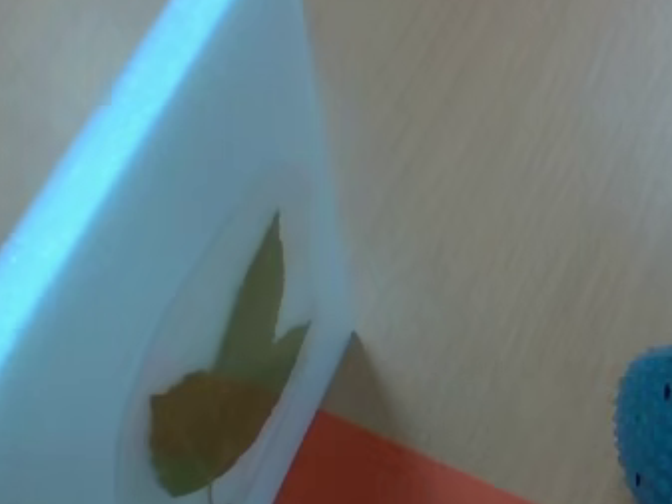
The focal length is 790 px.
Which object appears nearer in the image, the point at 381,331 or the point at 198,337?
the point at 198,337

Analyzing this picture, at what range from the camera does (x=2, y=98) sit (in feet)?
0.616

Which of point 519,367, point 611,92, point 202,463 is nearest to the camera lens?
point 202,463

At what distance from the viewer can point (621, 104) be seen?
17.4 centimetres

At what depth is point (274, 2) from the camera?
0.072 m

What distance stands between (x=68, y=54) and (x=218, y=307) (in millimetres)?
134

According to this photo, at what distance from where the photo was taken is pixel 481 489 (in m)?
0.143

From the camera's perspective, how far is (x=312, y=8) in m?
0.191

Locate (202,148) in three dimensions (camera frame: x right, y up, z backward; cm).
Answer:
(-1.1, 0.9, -6.7)

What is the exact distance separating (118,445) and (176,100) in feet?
0.104

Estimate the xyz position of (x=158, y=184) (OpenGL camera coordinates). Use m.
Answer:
(-0.014, 0.005, -0.063)

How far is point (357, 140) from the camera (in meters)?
0.175

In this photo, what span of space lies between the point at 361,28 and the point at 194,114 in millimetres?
130

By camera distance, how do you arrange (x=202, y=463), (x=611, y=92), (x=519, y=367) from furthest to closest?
(x=611, y=92)
(x=519, y=367)
(x=202, y=463)

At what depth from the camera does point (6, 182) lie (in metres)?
0.178

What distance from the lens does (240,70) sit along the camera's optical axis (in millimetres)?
70

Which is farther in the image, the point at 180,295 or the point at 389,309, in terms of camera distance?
the point at 389,309

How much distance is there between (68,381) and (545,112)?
138mm

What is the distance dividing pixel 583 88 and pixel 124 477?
0.137 meters

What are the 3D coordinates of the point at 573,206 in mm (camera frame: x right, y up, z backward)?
(47, 9, -165)

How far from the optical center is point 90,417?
2.49 inches

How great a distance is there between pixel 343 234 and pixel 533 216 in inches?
1.50

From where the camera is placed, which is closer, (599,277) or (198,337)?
(198,337)
